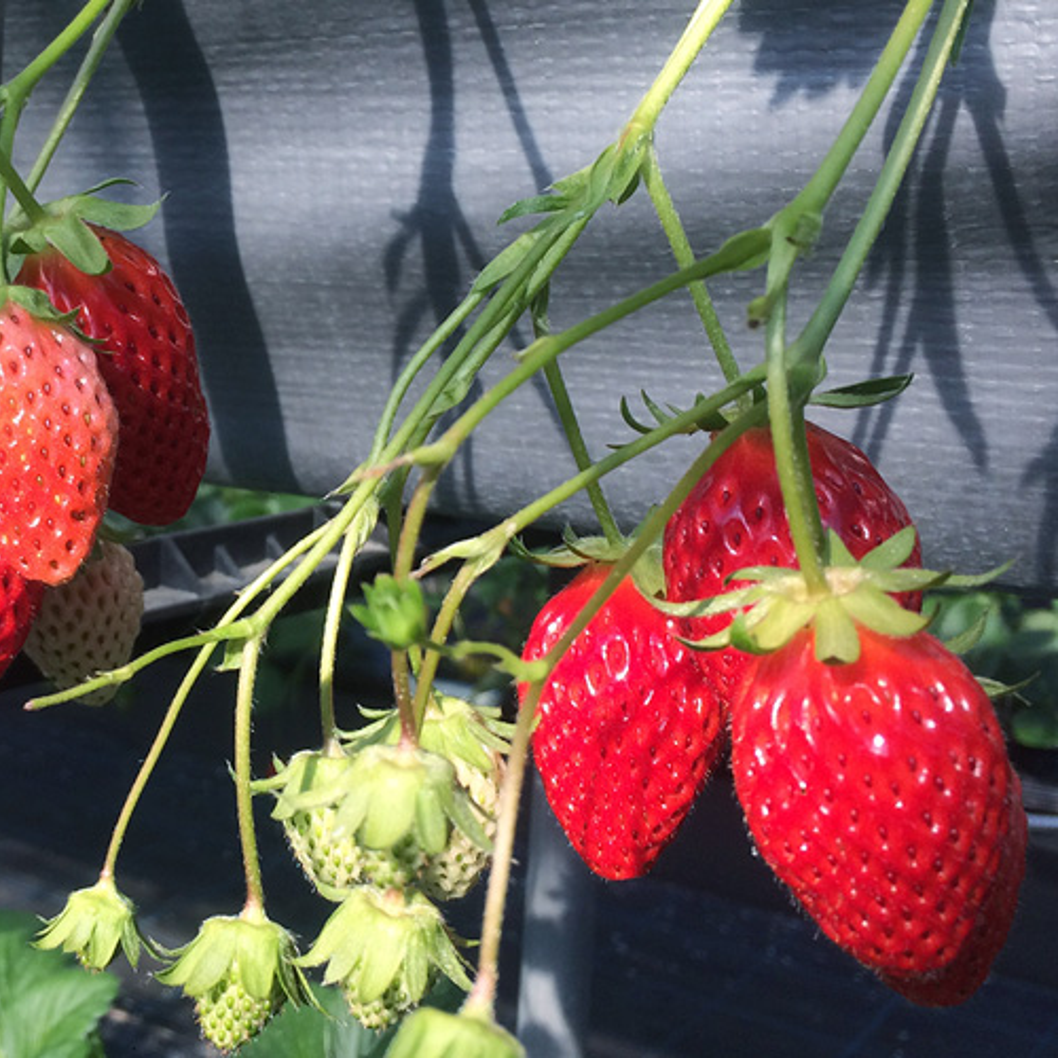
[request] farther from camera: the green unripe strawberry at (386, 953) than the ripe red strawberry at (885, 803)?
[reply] Yes
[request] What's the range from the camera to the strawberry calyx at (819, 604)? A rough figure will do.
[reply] 29 cm
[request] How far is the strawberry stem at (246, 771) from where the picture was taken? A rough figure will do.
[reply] 34 cm
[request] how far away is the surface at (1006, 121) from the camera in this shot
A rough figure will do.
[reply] 39 cm
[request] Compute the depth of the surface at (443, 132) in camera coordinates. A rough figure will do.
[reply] 46 cm
